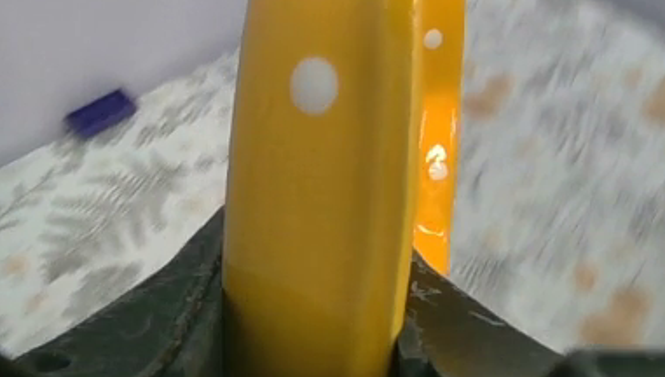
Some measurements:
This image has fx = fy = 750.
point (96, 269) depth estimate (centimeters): 61.3
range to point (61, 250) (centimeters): 62.4
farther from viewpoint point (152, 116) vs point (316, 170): point (152, 116)
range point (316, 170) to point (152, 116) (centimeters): 66.7
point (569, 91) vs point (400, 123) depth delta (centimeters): 68.1
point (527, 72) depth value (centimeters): 78.8
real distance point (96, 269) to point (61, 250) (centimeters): 3.8
